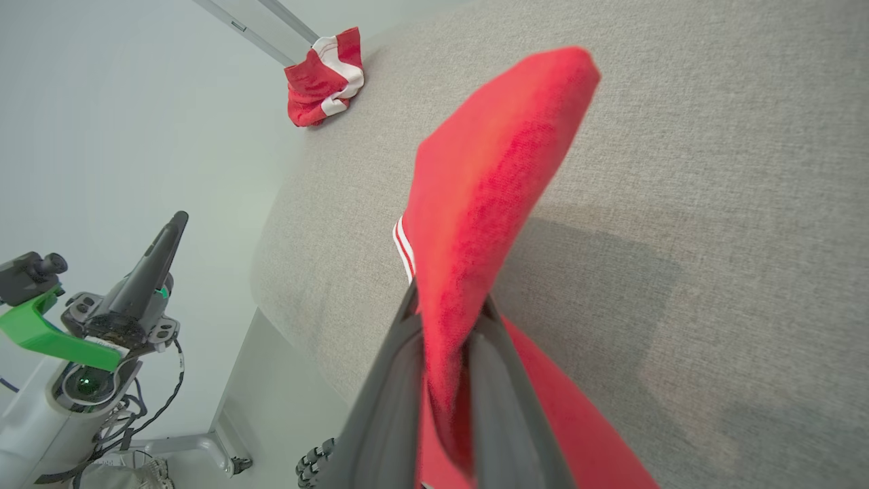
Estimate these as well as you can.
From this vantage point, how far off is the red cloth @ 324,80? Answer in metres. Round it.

Roughly 0.45 m.

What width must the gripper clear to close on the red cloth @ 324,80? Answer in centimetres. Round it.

Roughly 10 cm.

